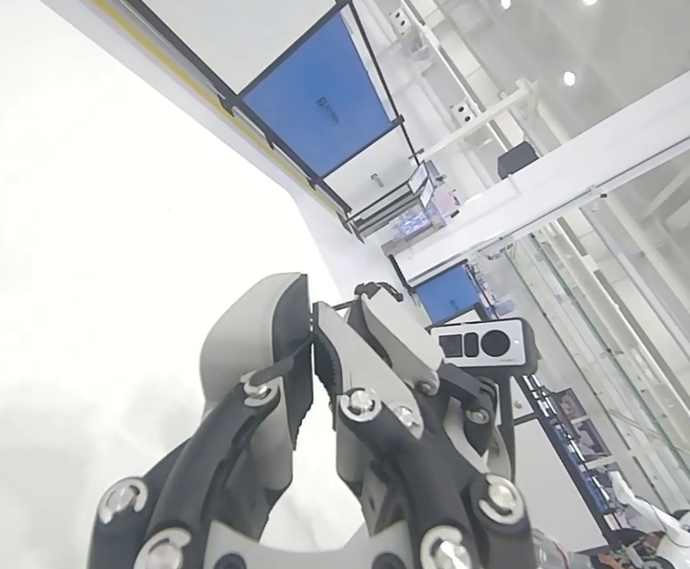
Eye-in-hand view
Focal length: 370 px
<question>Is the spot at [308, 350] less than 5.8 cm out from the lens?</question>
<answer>nope</answer>
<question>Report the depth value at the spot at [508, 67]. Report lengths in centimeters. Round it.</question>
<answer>456 cm</answer>
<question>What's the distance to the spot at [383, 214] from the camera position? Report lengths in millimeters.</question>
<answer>3216 mm</answer>
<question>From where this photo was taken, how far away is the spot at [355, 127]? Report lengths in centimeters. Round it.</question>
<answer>250 cm</answer>
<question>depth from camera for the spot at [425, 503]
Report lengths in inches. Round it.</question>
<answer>3 in</answer>
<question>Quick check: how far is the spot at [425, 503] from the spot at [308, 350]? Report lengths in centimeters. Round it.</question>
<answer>6 cm</answer>
